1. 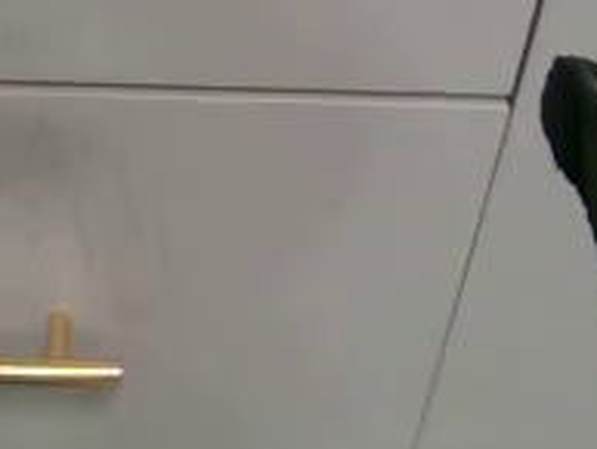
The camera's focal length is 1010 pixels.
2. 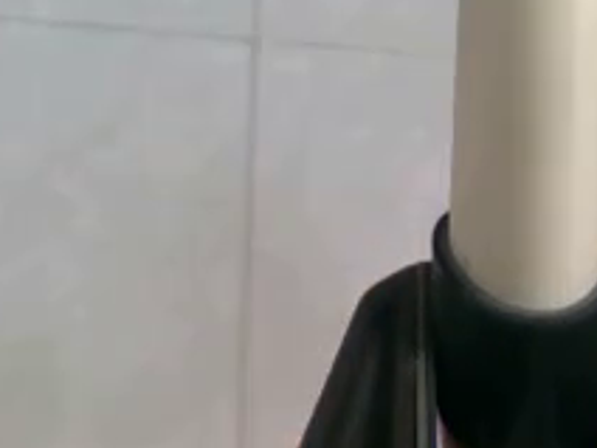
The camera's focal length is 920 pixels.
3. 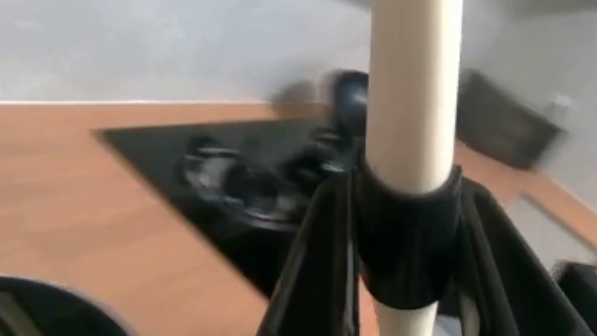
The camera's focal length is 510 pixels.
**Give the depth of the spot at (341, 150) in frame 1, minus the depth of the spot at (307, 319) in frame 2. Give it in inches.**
-12.3 inches.

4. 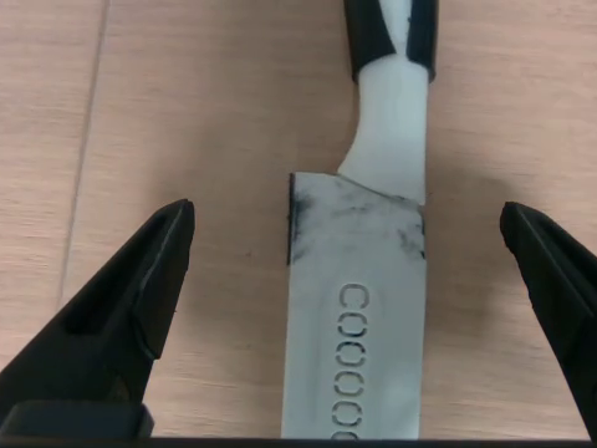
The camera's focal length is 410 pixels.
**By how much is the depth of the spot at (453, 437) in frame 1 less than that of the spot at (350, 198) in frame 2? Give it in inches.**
6.0 inches.

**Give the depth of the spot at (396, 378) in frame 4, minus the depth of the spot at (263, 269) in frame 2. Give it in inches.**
-22.8 inches.

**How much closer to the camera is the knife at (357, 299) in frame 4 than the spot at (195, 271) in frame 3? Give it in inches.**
16.3 inches.

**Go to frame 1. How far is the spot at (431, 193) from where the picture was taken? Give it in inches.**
~16.9 inches.

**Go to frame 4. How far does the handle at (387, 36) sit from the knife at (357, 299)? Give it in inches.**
~3.5 inches.

